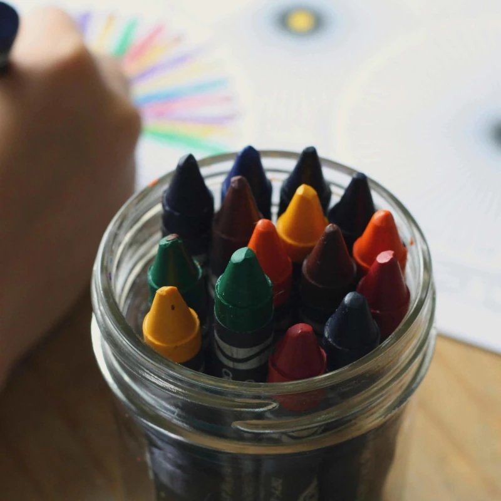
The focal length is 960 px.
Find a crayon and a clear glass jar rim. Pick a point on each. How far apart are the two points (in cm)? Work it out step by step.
Crayon: pixel (243, 320), depth ≈ 17.7 cm
Clear glass jar rim: pixel (211, 383), depth ≈ 17.1 cm
Offset in the image plane ≈ 1.2 cm
Depth offset = 17.7 − 17.1 = 0.6 cm
Distance = √(offset in the image plane² + depth offset²) = √(1.2² + 0.6²) = 1.3 cm
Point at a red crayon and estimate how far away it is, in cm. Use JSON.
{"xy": [386, 292], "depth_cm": 18.3}
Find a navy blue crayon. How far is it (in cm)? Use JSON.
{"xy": [189, 209], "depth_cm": 19.4}
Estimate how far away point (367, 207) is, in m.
0.197
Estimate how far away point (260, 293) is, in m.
0.175
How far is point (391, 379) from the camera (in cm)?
18.5
